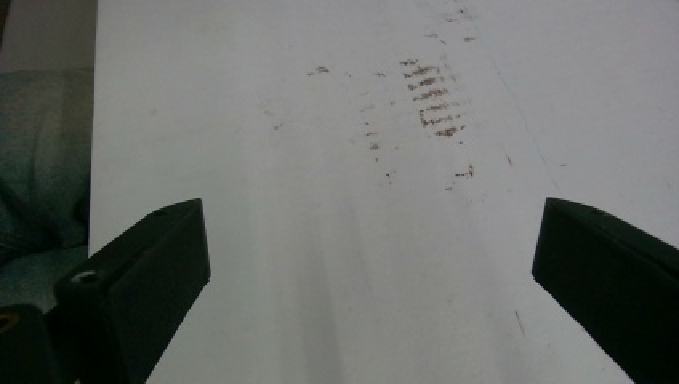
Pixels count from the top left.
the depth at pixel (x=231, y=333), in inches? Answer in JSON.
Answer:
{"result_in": 7.5}
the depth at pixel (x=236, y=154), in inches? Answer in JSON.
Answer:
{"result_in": 9.1}
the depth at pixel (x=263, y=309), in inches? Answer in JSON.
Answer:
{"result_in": 7.7}
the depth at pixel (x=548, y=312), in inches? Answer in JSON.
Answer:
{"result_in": 8.1}
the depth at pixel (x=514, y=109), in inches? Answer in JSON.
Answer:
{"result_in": 10.3}
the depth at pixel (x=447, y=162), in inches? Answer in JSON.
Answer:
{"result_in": 9.4}
